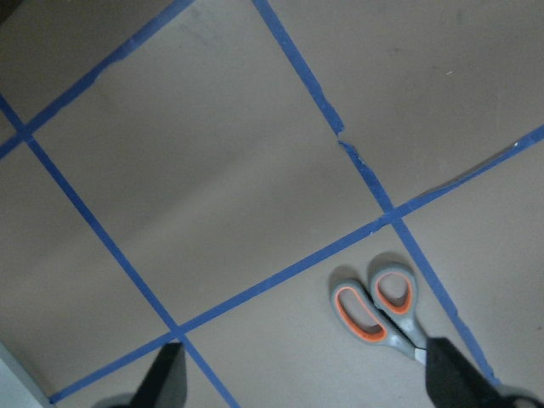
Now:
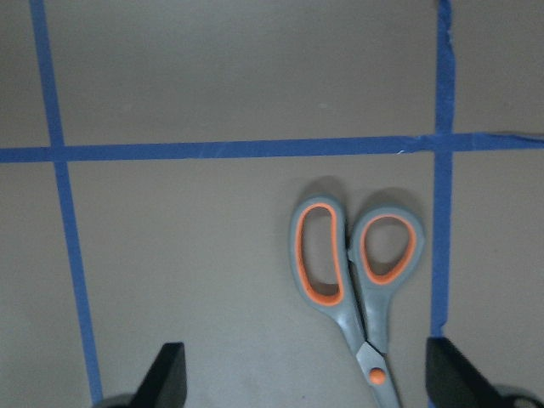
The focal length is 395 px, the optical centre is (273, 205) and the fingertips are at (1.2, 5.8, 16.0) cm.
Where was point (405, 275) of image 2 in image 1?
[414, 299]
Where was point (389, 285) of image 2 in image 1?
[409, 309]
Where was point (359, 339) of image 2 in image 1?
[410, 348]
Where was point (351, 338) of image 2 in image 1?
[405, 350]
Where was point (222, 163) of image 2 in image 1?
[273, 290]
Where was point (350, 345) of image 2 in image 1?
[407, 354]
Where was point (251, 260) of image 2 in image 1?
[321, 335]
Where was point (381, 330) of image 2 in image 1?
[420, 336]
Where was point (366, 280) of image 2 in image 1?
[394, 314]
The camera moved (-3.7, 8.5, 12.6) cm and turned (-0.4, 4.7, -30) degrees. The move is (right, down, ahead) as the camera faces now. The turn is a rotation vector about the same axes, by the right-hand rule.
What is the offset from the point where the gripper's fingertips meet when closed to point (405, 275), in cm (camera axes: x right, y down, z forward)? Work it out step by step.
In image 1: (414, 299)
Lens distortion: small
With the camera's turn undone = (414, 299) rotated by (0.4, -4.7, 30) degrees = (317, 343)
Shift in x = 317 − 405 = -88 px
Pixels from centre = 317 − 273 = 44 px
Depth = (focal length × move right − pixels from centre × move ahead) / shift = (395 × (-3.7) − 44 × 12.6) / (-88) = (-1461.5 − 554.4) / (-88) = -2015.9 / (-88) = 22.9 cm
Right of the camera = (x − centre x) × depth / focal length = (405 − 273) × 22.9 / 395 = 7.7 cm
Down from the camera = (y − centre y) × depth / focal length = (275 − 205) × 22.9 / 395 = 4.1 cm
Offset = (right, down, depth) − fingertips = (7.7, 4.1, 22.9) − (1.2, 5.8, 16.0) = (6.5, -1.7, 6.9) cm
Between the fingers? no
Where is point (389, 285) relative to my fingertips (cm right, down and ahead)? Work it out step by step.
In image 1: (409, 309)
Lens distortion: small
With the camera's turn undone = (409, 309) rotated by (0.4, -4.7, 30) degrees = (307, 349)
Shift in x = 307 − 389 = -82 px
Pixels from centre = 307 − 273 = 34 px
Depth = (focal length × move right − pixels from centre × move ahead) / shift = (395 × (-3.7) − 34 × 12.6) / (-82) = (-1461.5 − 428.4) / (-82) = -1889.9 / (-82) = 23.0 cm
Right of the camera = (x − centre x) × depth / focal length = (389 − 273) × 23.0 / 395 = 6.8 cm
Down from the camera = (y − centre y) × depth / focal length = (285 − 205) × 23.0 / 395 = 4.7 cm
Offset = (right, down, depth) − fingertips = (6.8, 4.7, 23.0) − (1.2, 5.8, 16.0) = (5.6, -1.1, 7.0) cm
Between the fingers? no
